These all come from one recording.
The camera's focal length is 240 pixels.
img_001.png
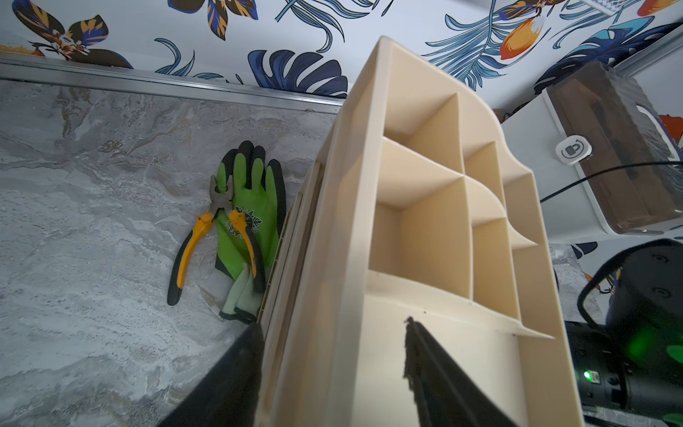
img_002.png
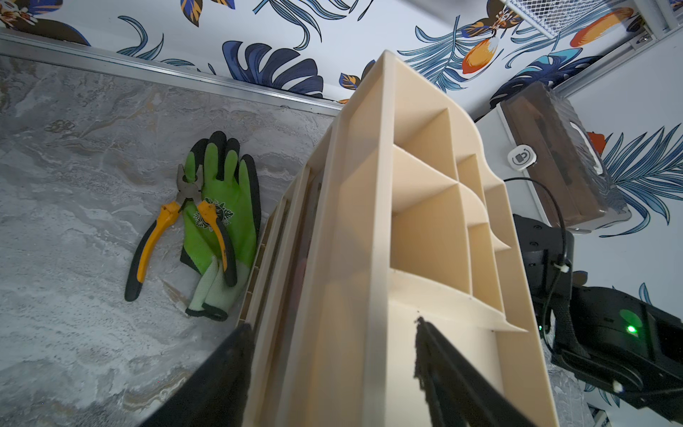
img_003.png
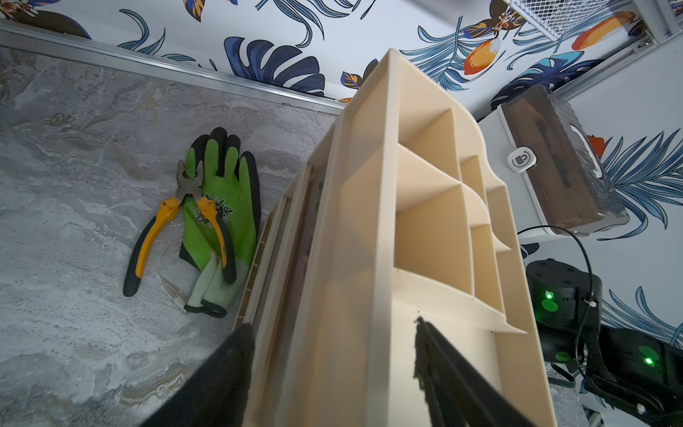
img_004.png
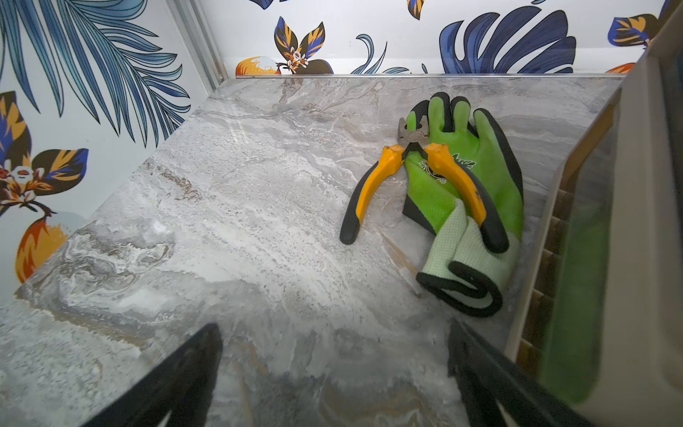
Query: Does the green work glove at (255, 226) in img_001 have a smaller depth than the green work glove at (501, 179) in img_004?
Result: no
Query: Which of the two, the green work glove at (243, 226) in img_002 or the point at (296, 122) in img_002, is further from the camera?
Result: the point at (296, 122) in img_002
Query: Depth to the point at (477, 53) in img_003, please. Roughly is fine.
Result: 50cm
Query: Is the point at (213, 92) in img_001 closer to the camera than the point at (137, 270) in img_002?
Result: no
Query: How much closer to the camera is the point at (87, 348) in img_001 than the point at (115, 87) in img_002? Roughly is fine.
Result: 8cm
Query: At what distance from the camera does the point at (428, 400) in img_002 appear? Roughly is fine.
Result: 9cm
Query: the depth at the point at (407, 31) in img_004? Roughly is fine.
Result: 38cm
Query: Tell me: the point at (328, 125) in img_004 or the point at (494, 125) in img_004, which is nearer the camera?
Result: the point at (494, 125) in img_004
